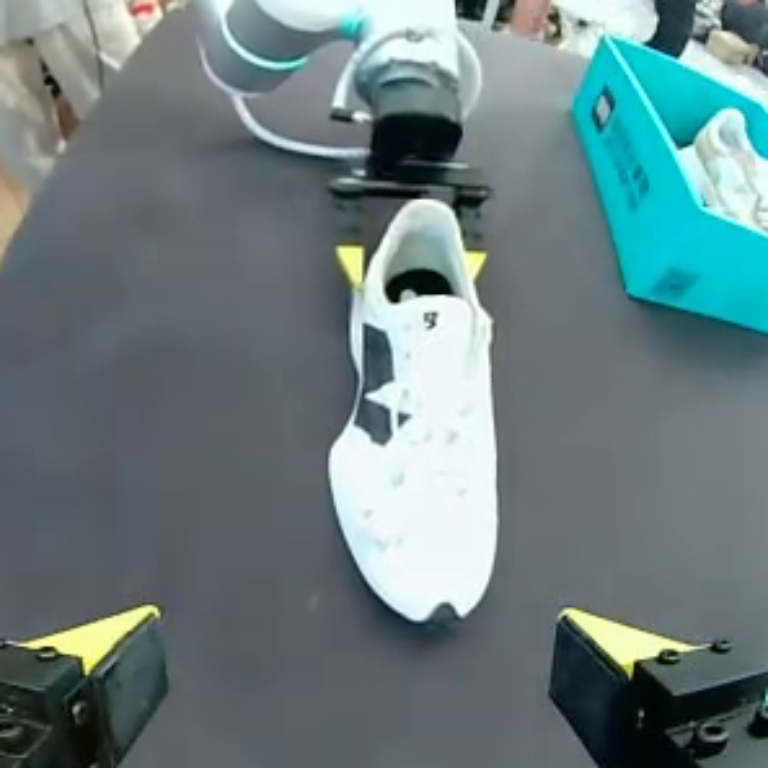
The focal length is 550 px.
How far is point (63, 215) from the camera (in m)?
0.476
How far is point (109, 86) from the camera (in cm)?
57.9
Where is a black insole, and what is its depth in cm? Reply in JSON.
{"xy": [412, 283], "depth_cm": 42.1}
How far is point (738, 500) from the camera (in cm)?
42.9
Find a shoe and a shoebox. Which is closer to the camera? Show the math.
Shoe: at (412, 458), depth ~ 33.2 cm
Shoebox: at (689, 257), depth ~ 44.2 cm
Comparison: 33.2 < 44.2
Closer to the camera: shoe
